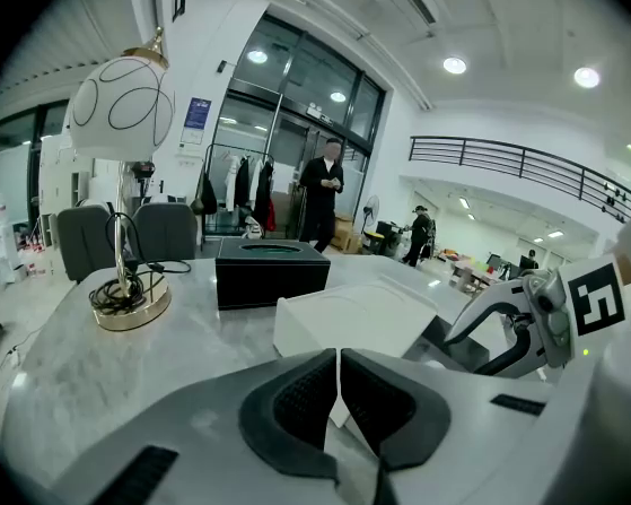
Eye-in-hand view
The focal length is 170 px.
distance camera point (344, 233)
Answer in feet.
11.5 feet
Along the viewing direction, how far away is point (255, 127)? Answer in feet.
8.3 feet
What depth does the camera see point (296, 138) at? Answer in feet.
9.7 feet
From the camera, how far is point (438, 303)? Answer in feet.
1.4 feet
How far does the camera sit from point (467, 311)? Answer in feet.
0.5 feet
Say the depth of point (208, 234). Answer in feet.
9.0 feet
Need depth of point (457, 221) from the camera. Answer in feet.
17.7 feet
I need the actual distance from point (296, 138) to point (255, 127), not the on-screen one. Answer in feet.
2.5 feet
